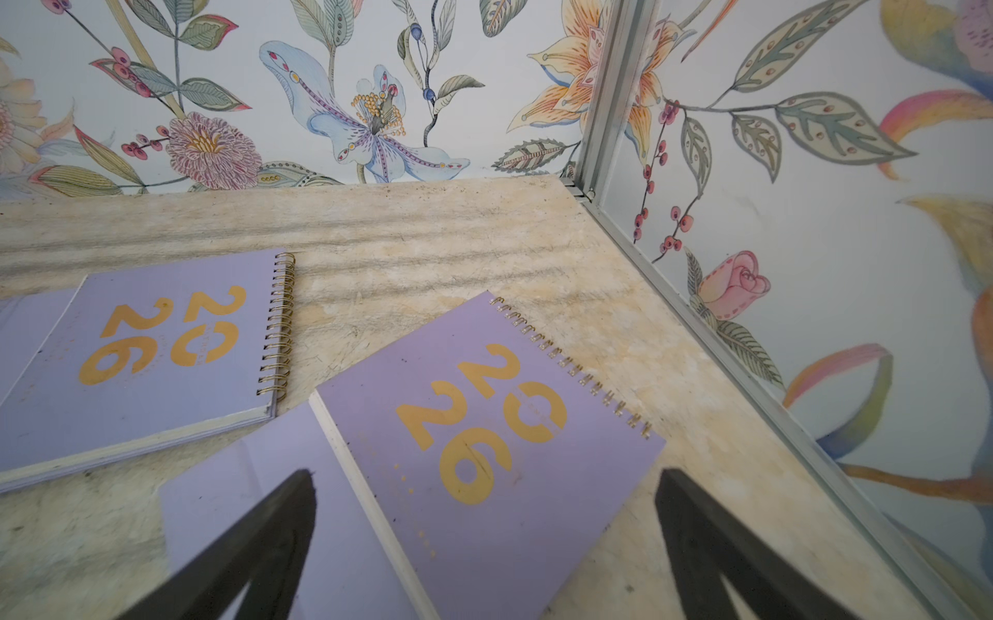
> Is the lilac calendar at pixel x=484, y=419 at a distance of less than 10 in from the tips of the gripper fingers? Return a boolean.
true
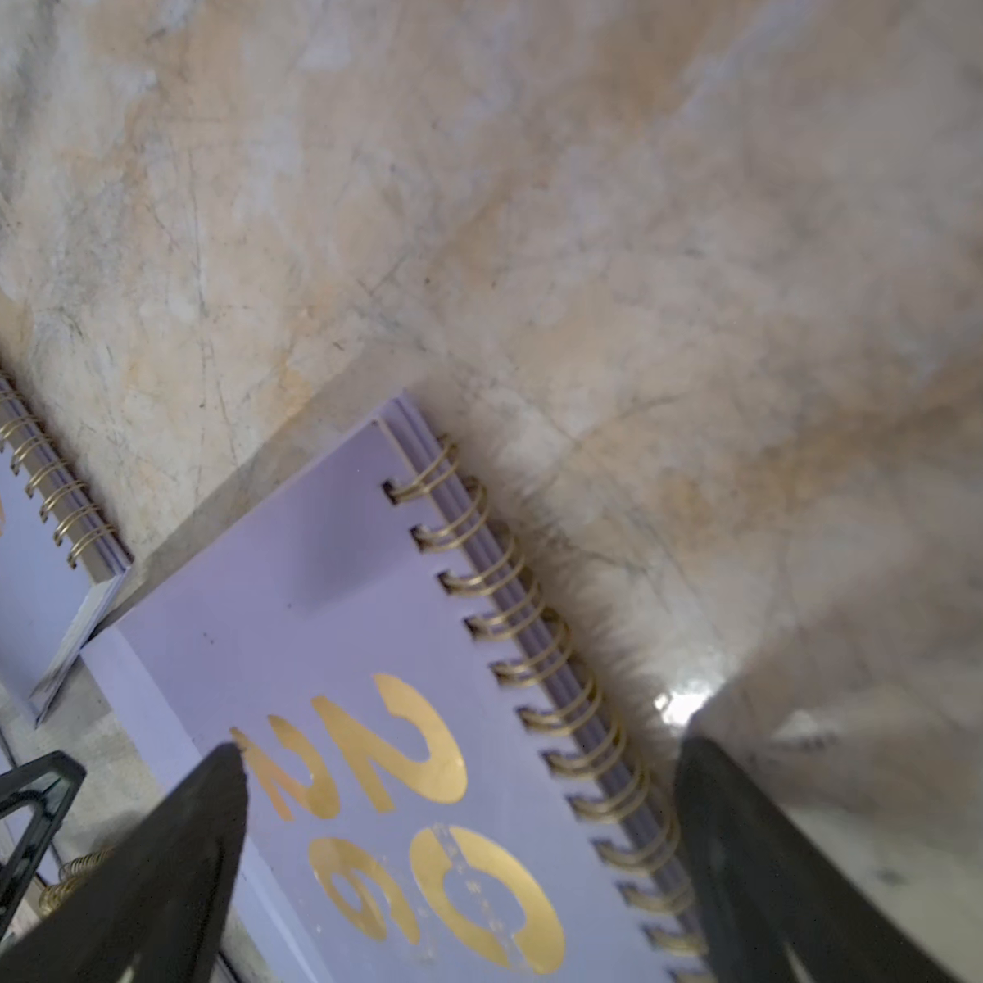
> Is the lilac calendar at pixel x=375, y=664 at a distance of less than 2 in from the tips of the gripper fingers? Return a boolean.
true
